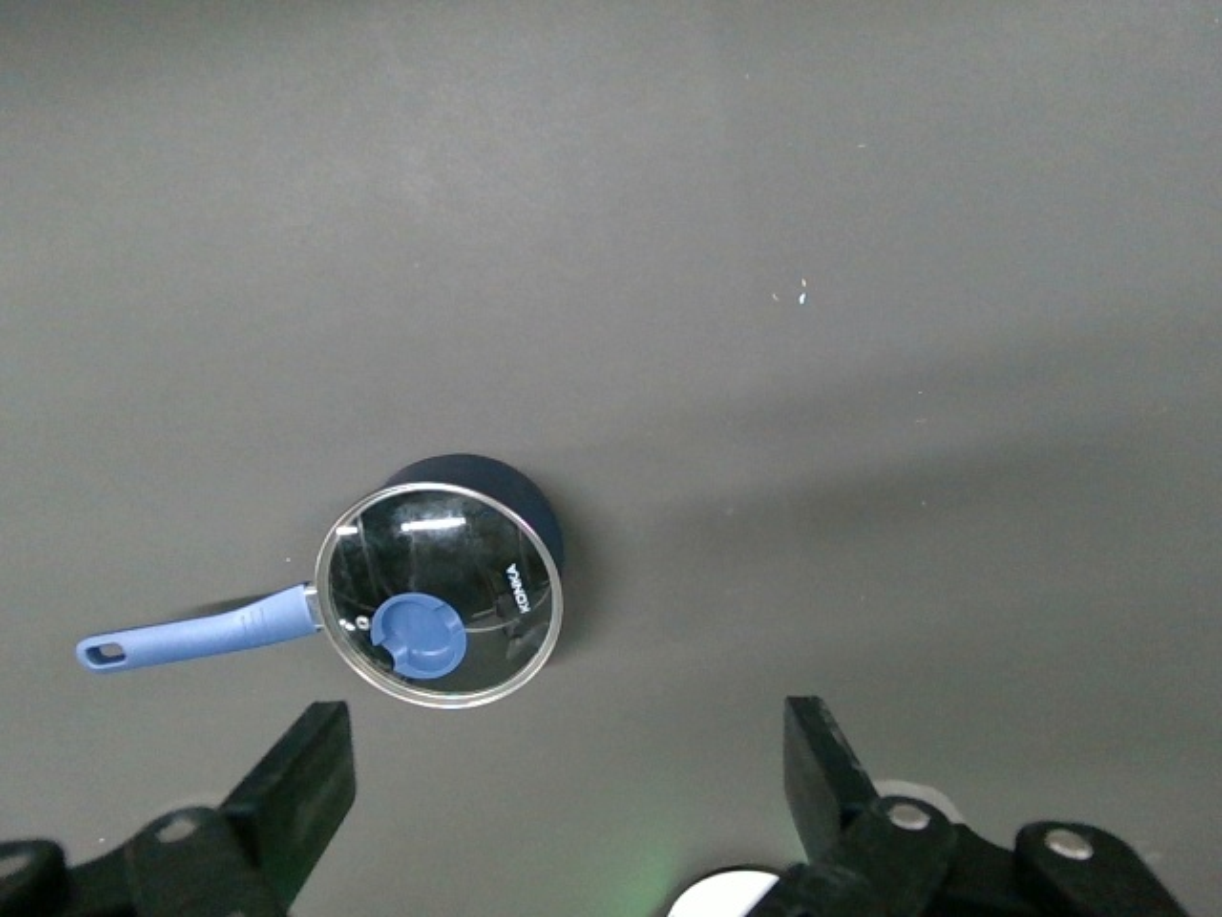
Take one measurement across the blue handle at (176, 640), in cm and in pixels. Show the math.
True size: about 17.5 cm
Edges: (82, 664), (310, 608)
Apparent size = sqrt((310 - 82)^2 + (664 - 608)^2) = 235 px
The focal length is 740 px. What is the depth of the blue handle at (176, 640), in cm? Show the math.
Depth = focal length * true size / apparent size = 740 * 17.5 / 235 = 55.1 cm
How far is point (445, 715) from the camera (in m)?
0.628
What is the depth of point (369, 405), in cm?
54.9
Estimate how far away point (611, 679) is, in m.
0.611
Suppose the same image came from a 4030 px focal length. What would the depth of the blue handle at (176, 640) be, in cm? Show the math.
Depth = focal length * true size / apparent size = 4030 * 17.5 / 235 = 300.1 cm
